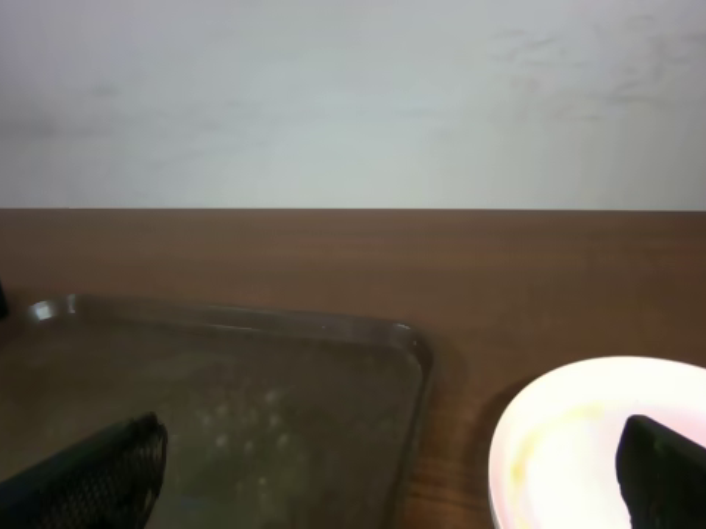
Prompt: Need depth of point <144, 216> from the camera. Report lengths in centimeters.
Response: 72.6

Prompt: Out of point <287, 21> and point <493, 404>, which one is the farther away?
Response: point <287, 21>

Prompt: the depth at point <411, 420>? Report lengths in centimeters.
Response: 31.5

